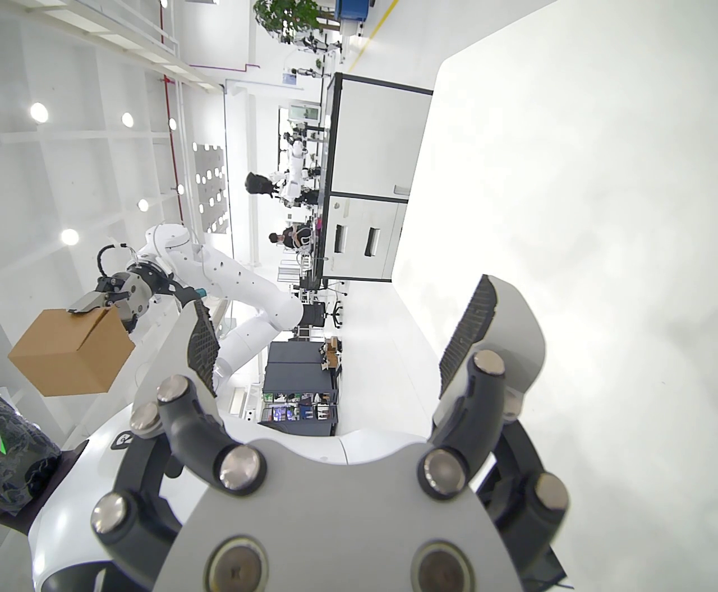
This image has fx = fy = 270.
Find the depth of the spot at 344,266. Answer in m. Just the number.
1.15
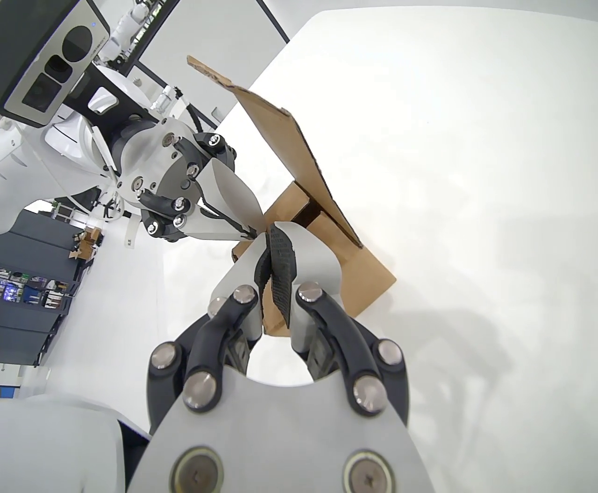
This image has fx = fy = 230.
Find the depth of the spot at 62,368. Answer in m. Just the number.
2.62
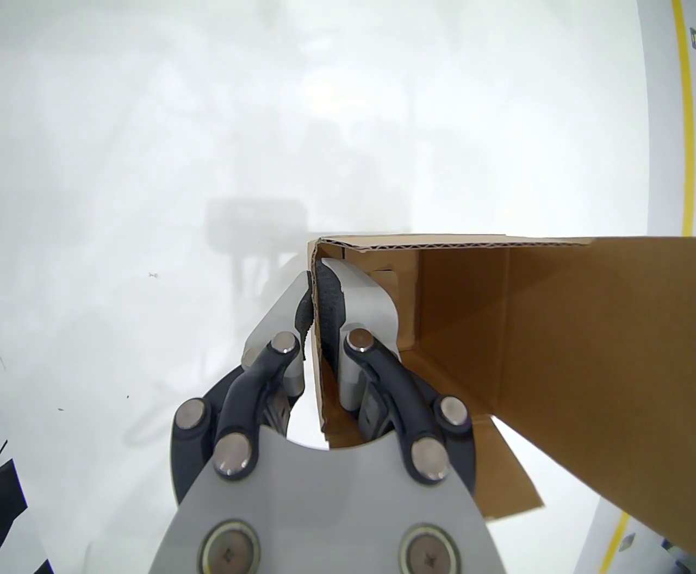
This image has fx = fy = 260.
Find the depth of the spot at 319,94. Answer in m. Just the number.
0.19
